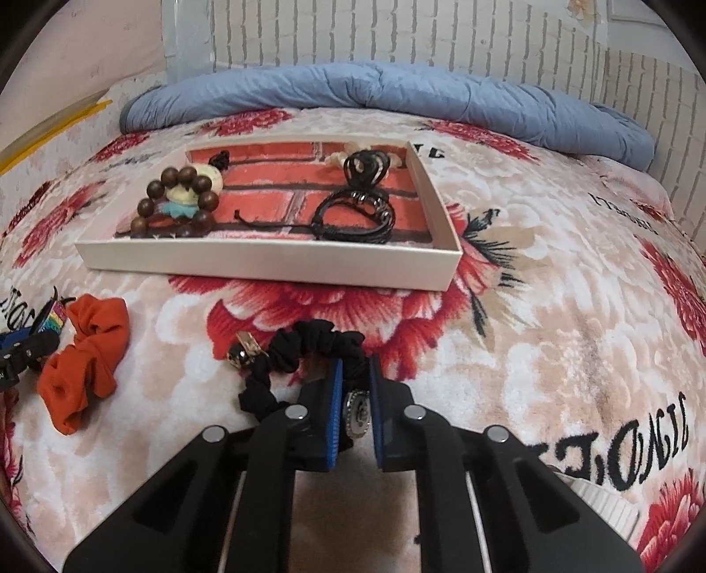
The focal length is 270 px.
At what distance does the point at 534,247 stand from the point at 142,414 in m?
0.330

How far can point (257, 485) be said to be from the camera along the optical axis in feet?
0.153

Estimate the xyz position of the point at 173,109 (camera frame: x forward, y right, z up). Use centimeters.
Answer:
(61.6, -61.3, 61.1)

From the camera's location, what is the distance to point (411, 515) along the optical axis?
84 mm

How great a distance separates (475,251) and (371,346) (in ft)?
0.428

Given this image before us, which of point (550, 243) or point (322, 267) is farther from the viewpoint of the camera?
point (550, 243)

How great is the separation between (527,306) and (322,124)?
1.636ft

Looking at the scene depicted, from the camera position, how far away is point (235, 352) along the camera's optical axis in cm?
12.5

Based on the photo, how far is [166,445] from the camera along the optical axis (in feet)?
0.312

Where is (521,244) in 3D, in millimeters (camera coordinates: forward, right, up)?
(221, 159, 43)

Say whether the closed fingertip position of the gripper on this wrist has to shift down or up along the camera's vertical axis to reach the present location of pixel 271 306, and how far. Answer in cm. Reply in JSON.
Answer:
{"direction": "up", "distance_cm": 2.6}

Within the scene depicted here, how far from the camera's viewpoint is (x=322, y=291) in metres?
0.175

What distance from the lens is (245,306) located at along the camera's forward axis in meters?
0.161

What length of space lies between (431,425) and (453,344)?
9.0 cm

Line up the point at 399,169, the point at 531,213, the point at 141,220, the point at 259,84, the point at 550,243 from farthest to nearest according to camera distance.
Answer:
the point at 259,84 > the point at 399,169 > the point at 531,213 > the point at 550,243 > the point at 141,220

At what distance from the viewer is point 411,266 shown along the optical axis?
16.0cm

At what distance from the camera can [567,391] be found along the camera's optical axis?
4.80 inches

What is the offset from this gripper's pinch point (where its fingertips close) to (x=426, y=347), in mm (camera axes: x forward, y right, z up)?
(20, 40, 3)

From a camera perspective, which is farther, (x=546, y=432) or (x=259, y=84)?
(x=259, y=84)

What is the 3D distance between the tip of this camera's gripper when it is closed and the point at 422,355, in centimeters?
4.1

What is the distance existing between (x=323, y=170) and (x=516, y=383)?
28.8 cm

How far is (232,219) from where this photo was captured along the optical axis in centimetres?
22.2

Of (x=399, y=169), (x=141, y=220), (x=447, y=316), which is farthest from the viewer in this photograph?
(x=399, y=169)

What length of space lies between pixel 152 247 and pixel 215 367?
0.326 ft

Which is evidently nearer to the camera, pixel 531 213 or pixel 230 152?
pixel 531 213

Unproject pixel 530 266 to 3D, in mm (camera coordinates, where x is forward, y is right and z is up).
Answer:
(200, 153, 20)

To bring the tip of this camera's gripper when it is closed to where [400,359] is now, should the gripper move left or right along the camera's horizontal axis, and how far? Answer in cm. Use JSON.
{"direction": "right", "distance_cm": 2.4}
